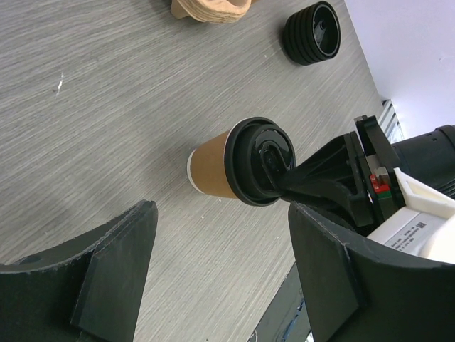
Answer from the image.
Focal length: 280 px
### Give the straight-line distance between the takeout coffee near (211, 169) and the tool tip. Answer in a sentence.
Measured at the fingertips, my distance to the takeout coffee near (211, 169) is 13.4 cm.

